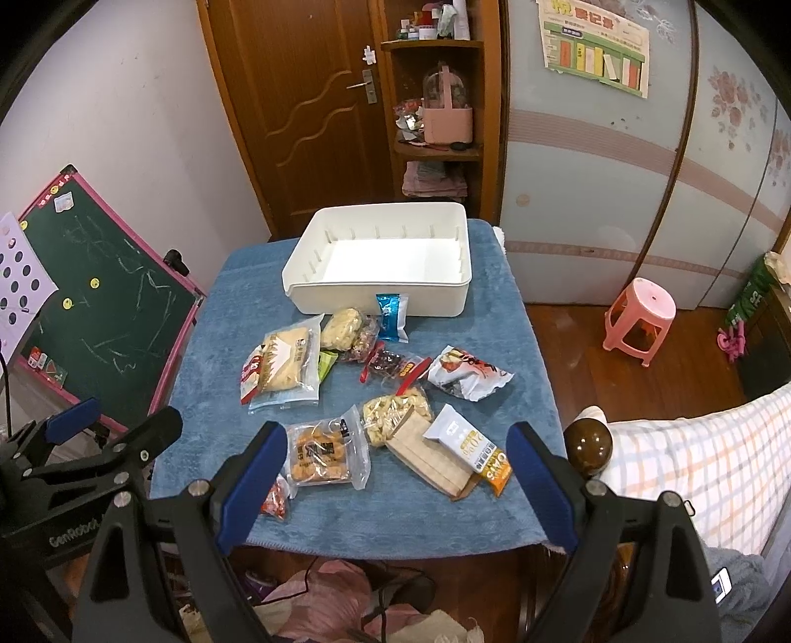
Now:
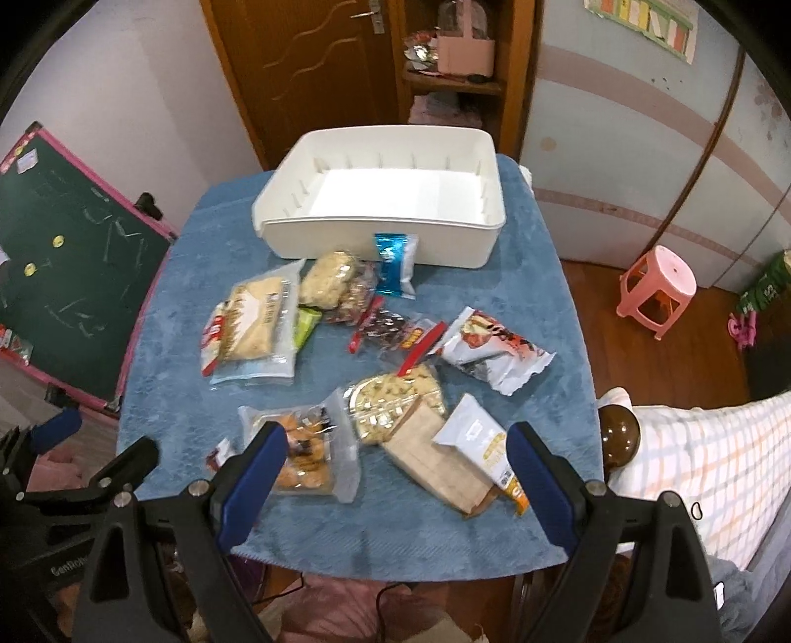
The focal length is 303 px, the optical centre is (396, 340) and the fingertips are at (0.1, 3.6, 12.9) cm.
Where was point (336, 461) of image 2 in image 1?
[352, 459]
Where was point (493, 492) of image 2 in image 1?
[474, 479]
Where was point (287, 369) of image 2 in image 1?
[314, 394]
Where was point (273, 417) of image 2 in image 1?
[303, 429]
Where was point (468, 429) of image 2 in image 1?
[447, 427]
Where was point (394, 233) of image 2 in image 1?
[390, 293]
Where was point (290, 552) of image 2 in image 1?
[314, 537]
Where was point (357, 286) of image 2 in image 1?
[364, 333]
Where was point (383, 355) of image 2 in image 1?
[385, 383]
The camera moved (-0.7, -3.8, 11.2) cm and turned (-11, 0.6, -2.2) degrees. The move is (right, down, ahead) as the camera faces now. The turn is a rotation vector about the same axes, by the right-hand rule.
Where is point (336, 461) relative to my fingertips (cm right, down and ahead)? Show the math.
Match in image 1: (352, 459)
Lens distortion: small
Without the rotation = (352, 459) rotated by (11, -0.6, 2.2) degrees = (348, 394)
Parallax in y = 394 - 461 = -67 px
Pixels from centre = 394 - 340 = 54 px
Depth = (focal length · move down - pixels from centre · move ahead) / parallax = (303 · (-3.8) - 54 · 11.2) / (-67) = (-1151.4 - 604.8) / (-67) = -1756.2 / (-67) = 26.2 cm
Right of the camera ≈ -5.5 cm
Down from the camera ≈ 11.3 cm
From the fingertips = (right, down, depth) - fingertips = (-5.5, 11.3, 26.2) - (0.1, 3.6, 12.9) = (-5.6, 7.7, 13.3) cm
Between the fingers? no
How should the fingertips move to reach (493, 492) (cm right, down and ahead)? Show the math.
Match in image 1: (474, 479)
Lens distortion: noticeable, but triangulation still works here
Without the rotation = (474, 479) rotated by (11, -0.6, 2.2) degrees = (462, 416)
Parallax in y = 416 - 492 = -76 px
Pixels from centre = 416 - 340 = 76 px
Depth = (focal length · move down - pixels from centre · move ahead) / parallax = (303 · (-3.8) - 76 · 11.2) / (-76) = (-1151.4 - 851.2) / (-76) = -2002.6 / (-76) = 26.3 cm
Right of the camera ≈ 9.7 cm
Down from the camera ≈ 15.2 cm
From the fingertips = (right, down, depth) - fingertips = (9.7, 15.2, 26.3) - (0.1, 3.6, 12.9) = (9.6, 11.6, 13.4) cm
Between the fingers? no
